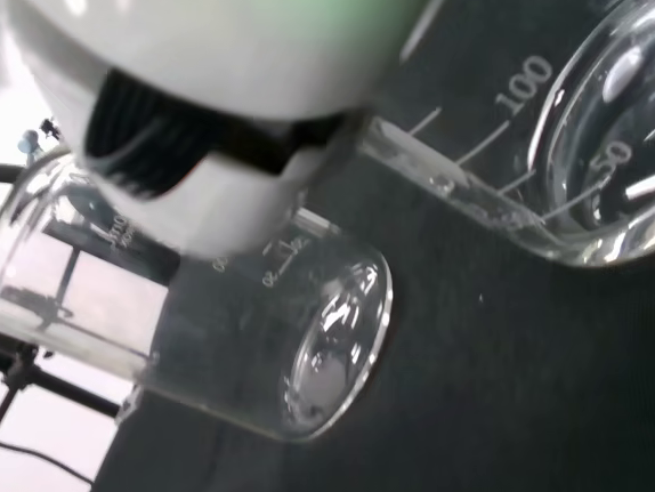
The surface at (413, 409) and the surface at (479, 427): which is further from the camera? The surface at (413, 409)
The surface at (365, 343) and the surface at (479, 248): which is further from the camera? The surface at (365, 343)
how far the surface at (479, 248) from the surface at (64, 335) 4.0 in
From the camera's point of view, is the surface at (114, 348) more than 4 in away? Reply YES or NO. YES
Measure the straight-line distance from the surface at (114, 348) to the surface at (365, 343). 2.6 in
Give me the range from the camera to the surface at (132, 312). 6.9 in
